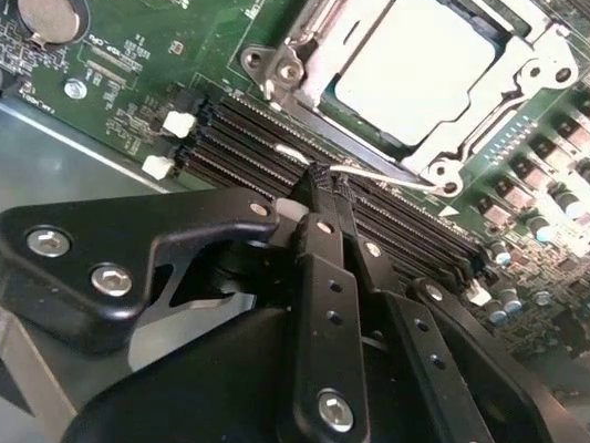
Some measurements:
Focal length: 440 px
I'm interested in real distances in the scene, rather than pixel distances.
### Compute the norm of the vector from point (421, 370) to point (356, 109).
Approx. 0.103m

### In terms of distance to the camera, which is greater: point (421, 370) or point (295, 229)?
Point (295, 229)

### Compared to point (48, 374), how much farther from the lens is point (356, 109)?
Approx. 0.095m

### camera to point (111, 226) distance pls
Approx. 0.080m

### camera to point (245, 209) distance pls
Approx. 0.108m

